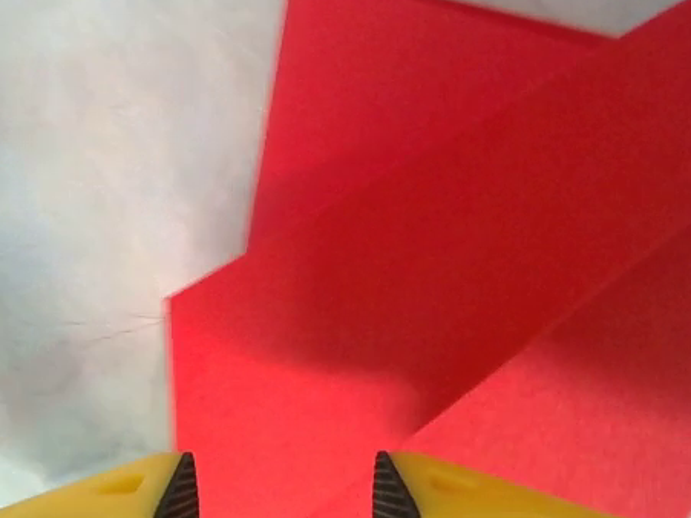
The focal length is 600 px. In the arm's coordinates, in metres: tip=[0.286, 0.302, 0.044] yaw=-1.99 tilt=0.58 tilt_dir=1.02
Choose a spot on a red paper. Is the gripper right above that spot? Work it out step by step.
Red paper: pixel (328, 345)
Where the gripper would land: (357, 399)
Gap right in the image ≈ -0.006 m
Gap up in the image ≈ 0.011 m
Image right, in the arm's axes = (cos(yaw), sin(yaw)) = (cos(-1.99), sin(-1.99)) = (-0.407, -0.913)
Image up, in the arm's axes = (-sin(yaw), cos(yaw)) = (0.913, -0.407)
Move = gap right × image right + gap up × image up = -0.006 × (-0.407, -0.913) + 0.011 × (0.913, -0.407) = (0.012, 0.001) m
Target = tip + move = (0.286, 0.302) + (0.012, 0.001) = (0.298, 0.303) m
Length of the move = √(0.012² + 0.001²) = 0.012 m
Lined up (within 0.02 m)? 0.012 < 0.02, so yes
